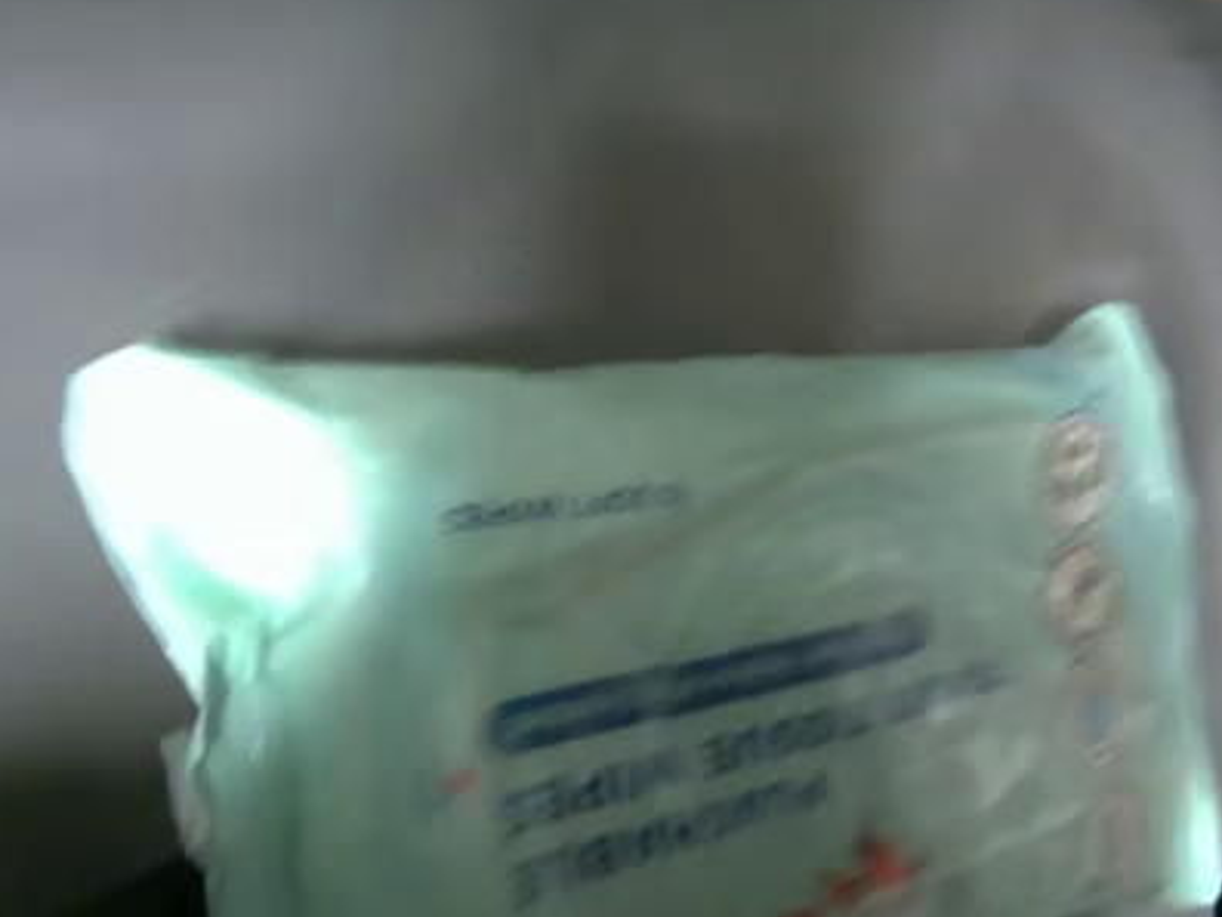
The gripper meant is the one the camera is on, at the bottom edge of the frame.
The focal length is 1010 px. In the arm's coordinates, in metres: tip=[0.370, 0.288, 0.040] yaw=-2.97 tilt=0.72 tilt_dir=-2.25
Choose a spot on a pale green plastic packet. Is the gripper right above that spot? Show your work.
Pale green plastic packet: at (683, 653)
Going straight down, the gripper lands at: (726, 889)
Offset right in the picture ≈ -0.006 m
Offset up in the picture ≈ 0.023 m
Picture right, in the arm's axes = (cos(yaw), sin(yaw)) = (cos(-2.97), sin(-2.97)) = (-0.985, -0.171)
Picture up, in the arm's axes = (-sin(yaw), cos(yaw)) = (0.171, -0.985)
Move = offset right * picture right + offset up * picture up = -0.006 * (-0.985, -0.171) + 0.023 * (0.171, -0.985) = (0.010, -0.022) m
Target = tip + move = (0.370, 0.288) + (0.010, -0.022) = (0.380, 0.266) m
Distance to move = sqrt(0.010^2 + (-0.022)^2) = 0.024 m
Lined up (within 0.02 m)? 0.024 >= 0.02, so no
